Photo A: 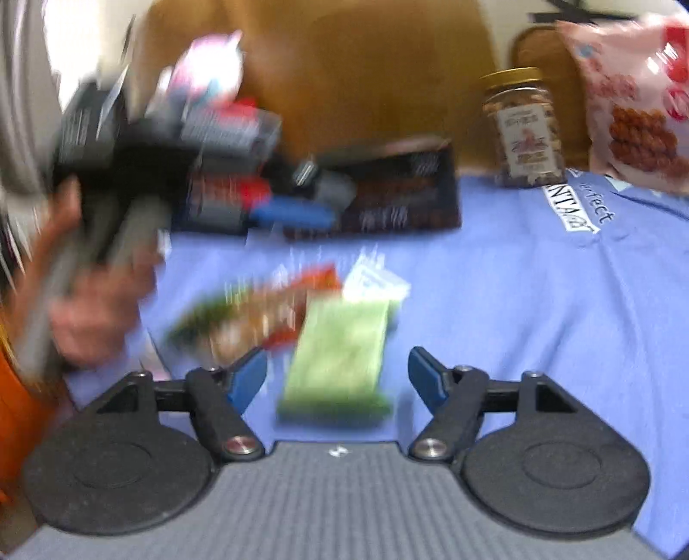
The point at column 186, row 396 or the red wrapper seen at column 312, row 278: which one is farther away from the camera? The red wrapper seen at column 312, row 278.
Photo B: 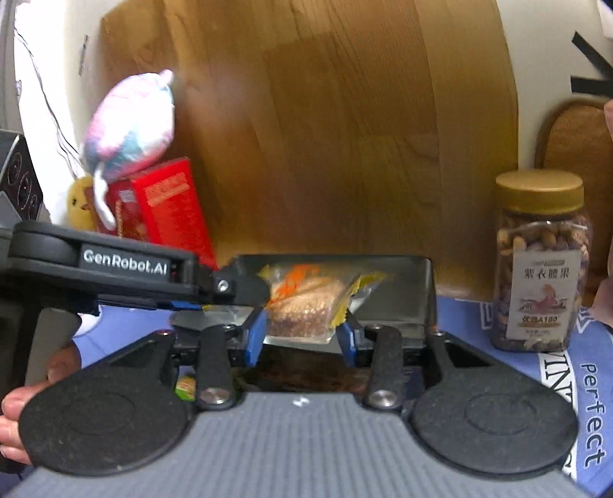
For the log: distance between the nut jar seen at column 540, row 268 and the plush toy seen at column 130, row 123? About 44.7 centimetres.
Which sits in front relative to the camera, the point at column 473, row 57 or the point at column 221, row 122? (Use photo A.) The point at column 221, row 122.
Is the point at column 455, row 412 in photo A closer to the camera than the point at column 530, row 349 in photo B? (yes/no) Yes.
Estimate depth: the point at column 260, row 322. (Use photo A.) About 21.9 centimetres.
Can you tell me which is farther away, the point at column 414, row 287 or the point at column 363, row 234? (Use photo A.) The point at column 363, row 234.
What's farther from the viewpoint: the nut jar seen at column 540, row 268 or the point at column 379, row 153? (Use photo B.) The point at column 379, row 153.
